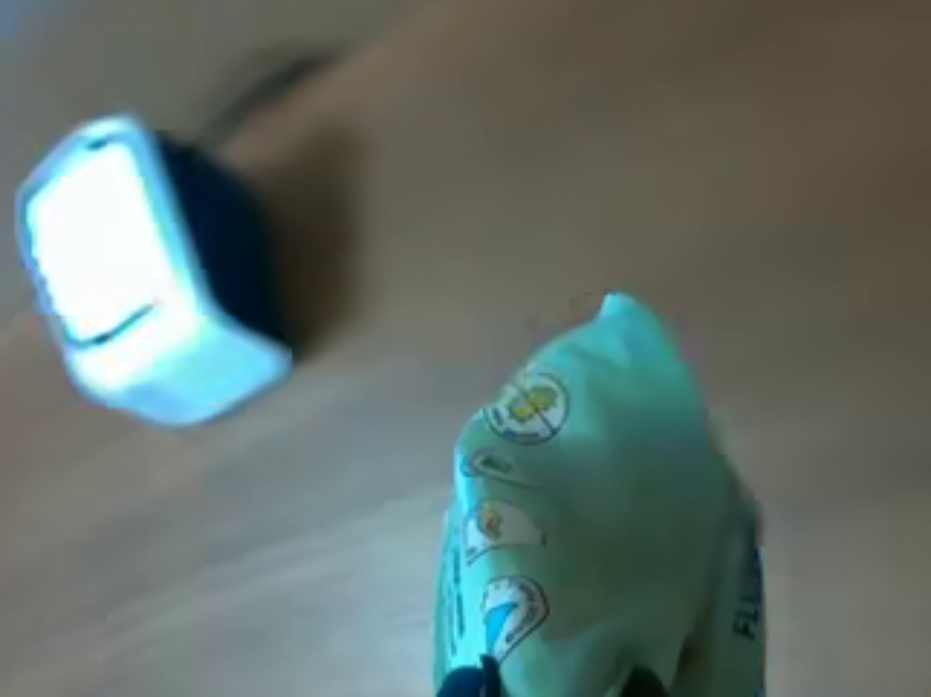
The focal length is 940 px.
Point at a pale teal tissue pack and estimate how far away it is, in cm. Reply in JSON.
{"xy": [599, 548], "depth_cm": 10.5}
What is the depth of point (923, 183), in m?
0.28
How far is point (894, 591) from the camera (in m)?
0.26
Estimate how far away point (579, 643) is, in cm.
9.4
